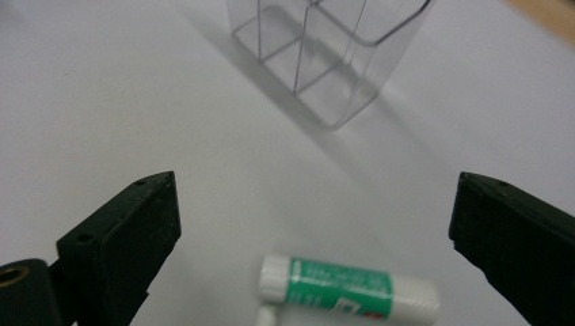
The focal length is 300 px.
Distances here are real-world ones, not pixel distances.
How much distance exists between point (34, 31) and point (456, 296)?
14.57 inches

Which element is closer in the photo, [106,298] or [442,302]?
[106,298]

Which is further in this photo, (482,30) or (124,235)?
(482,30)

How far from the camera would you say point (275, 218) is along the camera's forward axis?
194 millimetres

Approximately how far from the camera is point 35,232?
17.8 centimetres

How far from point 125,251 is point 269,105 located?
0.175 meters

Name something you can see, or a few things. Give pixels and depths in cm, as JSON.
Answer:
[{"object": "green-labelled white tube", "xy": [347, 288], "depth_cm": 15.6}]

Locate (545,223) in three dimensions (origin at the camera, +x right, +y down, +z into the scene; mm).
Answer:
(57, 13, 64)

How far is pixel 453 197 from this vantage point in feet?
0.686

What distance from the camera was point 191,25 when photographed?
0.254 metres

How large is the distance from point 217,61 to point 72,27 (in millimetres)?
126

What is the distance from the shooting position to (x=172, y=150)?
207 mm

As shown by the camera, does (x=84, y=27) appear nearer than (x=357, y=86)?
No

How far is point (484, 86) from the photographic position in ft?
0.827

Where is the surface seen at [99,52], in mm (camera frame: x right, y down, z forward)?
(-151, -89, 235)

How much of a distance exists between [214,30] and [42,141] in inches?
6.08

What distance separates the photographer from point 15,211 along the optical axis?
0.598 ft

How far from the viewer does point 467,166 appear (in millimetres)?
220
